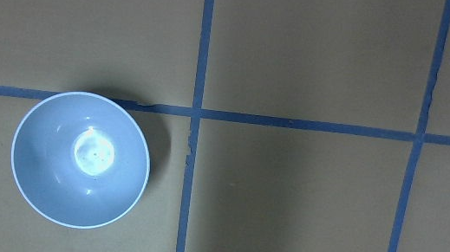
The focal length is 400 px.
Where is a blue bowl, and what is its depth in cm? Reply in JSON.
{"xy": [81, 158], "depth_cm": 43.7}
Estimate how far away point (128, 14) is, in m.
0.41
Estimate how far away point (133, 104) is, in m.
0.43
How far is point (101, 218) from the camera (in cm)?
40.7
